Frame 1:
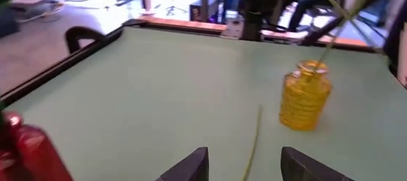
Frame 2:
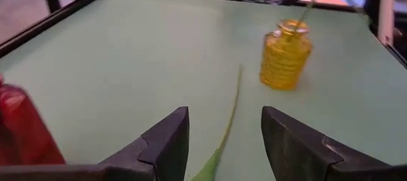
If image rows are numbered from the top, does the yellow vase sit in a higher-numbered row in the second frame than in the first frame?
No
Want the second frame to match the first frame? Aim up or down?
Up
